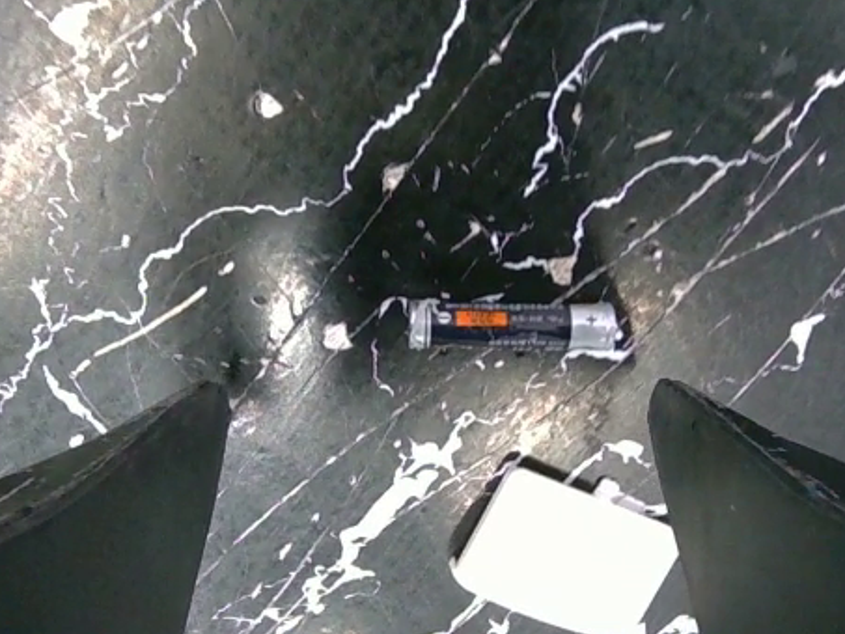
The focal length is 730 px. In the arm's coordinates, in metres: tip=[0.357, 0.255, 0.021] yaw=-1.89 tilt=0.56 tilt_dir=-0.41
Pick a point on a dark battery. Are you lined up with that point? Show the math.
Dark battery: at (513, 325)
Spot straight below the gripper: (438, 377)
Gap right in the image ~ 0.015 m
Gap up in the image ~ 0.015 m
Image right, in the arm's axes = (cos(yaw), sin(yaw)) = (cos(-1.89), sin(-1.89)) = (-0.314, -0.949)
Image up, in the arm's axes = (-sin(yaw), cos(yaw)) = (0.949, -0.314)
Move = gap right * image right + gap up * image up = 0.015 * (-0.314, -0.949) + 0.015 * (0.949, -0.314) = (0.010, -0.019) m
Goal = tip + move = (0.357, 0.255) + (0.010, -0.019) = (0.367, 0.236) m
Distance to move = sqrt(0.010**2 + (-0.019)**2) = 0.021 m
Lined up (within 0.02 m)? 0.021 >= 0.02, so no
